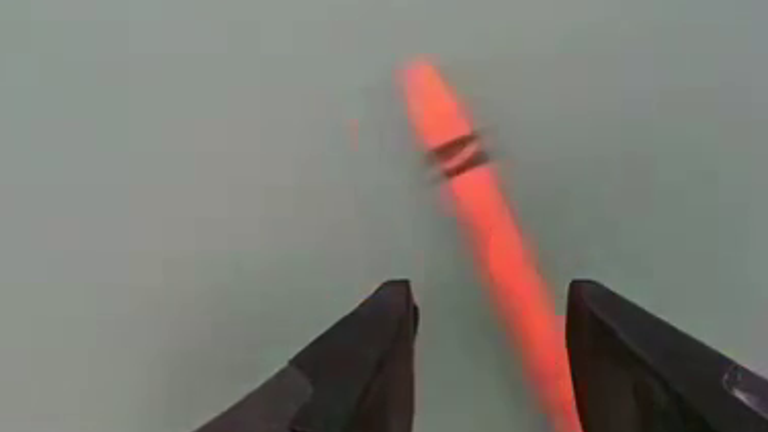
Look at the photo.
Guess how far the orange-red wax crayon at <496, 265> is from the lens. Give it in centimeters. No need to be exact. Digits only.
15
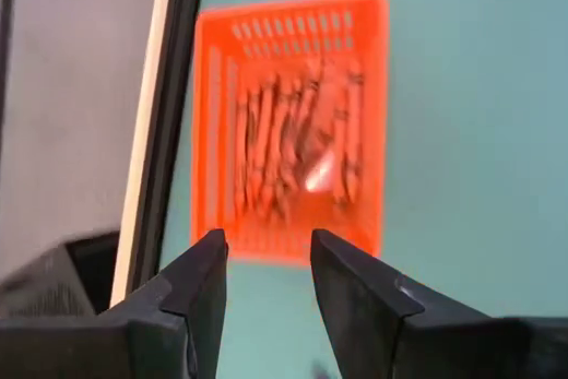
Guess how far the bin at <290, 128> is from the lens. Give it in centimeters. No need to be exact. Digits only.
27
